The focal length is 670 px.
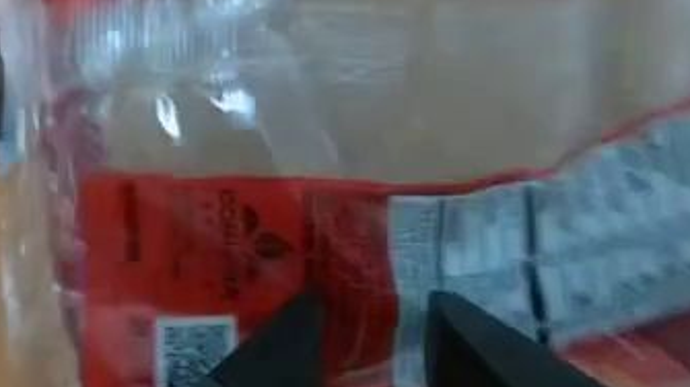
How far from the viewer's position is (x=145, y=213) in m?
0.111

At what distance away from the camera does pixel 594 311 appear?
0.423ft

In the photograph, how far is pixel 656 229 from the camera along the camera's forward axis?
135mm

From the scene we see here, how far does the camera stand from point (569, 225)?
0.425ft

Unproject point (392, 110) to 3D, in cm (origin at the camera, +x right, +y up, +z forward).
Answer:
(1.2, 2.1, 17.1)

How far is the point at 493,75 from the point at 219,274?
10.0 centimetres

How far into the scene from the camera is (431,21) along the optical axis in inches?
7.03

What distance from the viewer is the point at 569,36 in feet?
0.589

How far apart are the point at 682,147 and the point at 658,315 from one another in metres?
0.036

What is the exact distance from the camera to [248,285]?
0.357 feet

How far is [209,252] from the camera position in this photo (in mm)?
110

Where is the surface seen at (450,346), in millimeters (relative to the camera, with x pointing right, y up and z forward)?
(14, -21, 89)

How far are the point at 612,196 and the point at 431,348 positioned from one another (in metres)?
0.058

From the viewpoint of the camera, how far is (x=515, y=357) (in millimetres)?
79

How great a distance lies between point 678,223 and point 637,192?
0.010 m

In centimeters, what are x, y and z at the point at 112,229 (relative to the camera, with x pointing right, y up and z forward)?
(-3.9, -0.6, 11.0)
